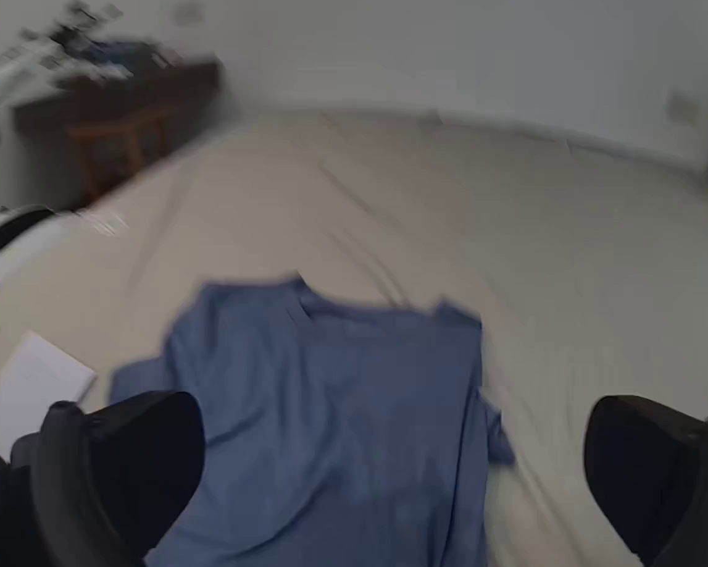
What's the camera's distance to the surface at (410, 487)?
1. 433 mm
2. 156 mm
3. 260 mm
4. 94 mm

3

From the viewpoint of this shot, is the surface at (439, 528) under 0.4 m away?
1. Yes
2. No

1

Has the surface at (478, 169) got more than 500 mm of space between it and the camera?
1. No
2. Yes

2

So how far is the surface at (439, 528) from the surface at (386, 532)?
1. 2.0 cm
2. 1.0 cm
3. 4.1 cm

3

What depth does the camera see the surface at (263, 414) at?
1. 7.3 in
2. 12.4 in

2

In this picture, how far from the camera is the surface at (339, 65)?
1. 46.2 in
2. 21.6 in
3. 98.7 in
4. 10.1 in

1

